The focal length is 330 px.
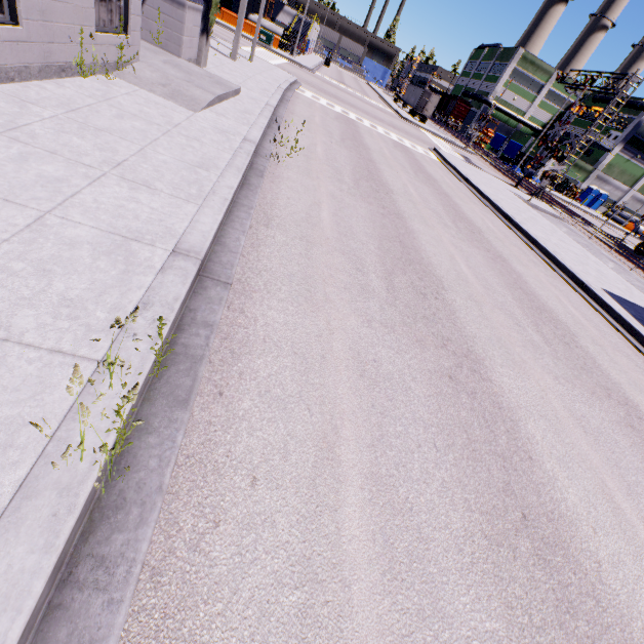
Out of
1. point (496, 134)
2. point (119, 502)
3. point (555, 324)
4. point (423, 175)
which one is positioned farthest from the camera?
point (496, 134)

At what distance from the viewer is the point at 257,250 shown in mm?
5039

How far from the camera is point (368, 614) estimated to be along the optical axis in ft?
7.29

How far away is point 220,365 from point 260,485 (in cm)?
120

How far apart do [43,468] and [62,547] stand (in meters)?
0.45

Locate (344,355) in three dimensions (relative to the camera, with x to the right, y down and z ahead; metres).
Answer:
(0.27, 0.42, 4.05)

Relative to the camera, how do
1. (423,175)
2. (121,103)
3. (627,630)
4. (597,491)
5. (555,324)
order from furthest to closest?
(423,175) → (555,324) → (121,103) → (597,491) → (627,630)

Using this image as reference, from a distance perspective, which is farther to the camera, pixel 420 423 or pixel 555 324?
pixel 555 324

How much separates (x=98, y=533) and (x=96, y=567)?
171mm

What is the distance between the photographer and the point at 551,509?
11.6 ft

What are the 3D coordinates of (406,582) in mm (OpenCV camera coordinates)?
(632, 1958, 2458)

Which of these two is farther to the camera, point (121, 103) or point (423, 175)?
point (423, 175)

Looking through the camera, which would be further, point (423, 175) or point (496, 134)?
point (496, 134)

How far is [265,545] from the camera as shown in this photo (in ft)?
7.49

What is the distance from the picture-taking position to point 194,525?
221 cm

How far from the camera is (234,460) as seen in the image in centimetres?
261

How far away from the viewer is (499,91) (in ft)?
198

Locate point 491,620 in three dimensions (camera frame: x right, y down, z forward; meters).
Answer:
(1.29, 2.28, 2.50)

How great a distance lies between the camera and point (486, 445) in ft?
12.7

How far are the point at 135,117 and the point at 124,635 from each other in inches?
301

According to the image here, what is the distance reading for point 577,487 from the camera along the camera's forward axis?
3.96m

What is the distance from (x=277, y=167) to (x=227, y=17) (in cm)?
4241

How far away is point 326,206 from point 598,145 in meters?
66.2
